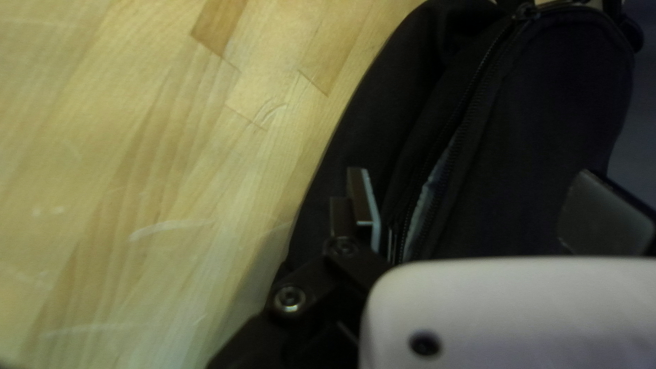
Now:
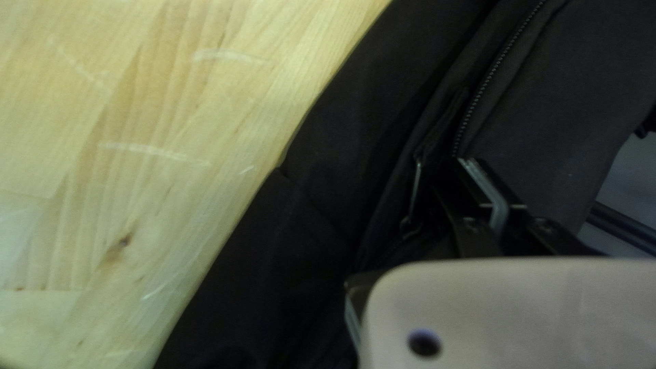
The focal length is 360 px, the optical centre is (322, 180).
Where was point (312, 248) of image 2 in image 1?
out of view
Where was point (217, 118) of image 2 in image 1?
[161, 281]
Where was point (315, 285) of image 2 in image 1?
out of view
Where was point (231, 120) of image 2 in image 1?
[176, 280]
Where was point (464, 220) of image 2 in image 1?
on the gripper
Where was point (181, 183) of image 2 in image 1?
[130, 349]
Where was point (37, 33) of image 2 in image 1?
out of view
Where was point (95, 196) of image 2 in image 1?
out of view
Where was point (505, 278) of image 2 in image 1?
on the gripper
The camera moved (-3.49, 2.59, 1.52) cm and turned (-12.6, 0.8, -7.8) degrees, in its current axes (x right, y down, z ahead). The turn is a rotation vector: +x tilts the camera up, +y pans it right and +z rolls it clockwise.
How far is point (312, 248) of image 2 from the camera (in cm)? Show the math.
Same point in image 1: out of view, so can't triangulate
Depth by eye ~ 19.0 cm
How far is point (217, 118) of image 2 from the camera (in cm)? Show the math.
Same point in image 1: (161, 281)
Lens distortion: small
With the camera's turn undone = (161, 281) rotated by (12.6, -0.8, 7.8) degrees = (153, 178)
Parallax in x = 153 - 217 = -64 px
Pixels from centre = 153 - 322 = -169 px
Depth = (focal length * move right - pixels from centre * move ahead) / parallax = (360 * (-3.49) - (-169) * 1.52) / (-64) = (-1256.4 - (-256.88)) / (-64) = -999.52 / (-64) = 15.6 cm
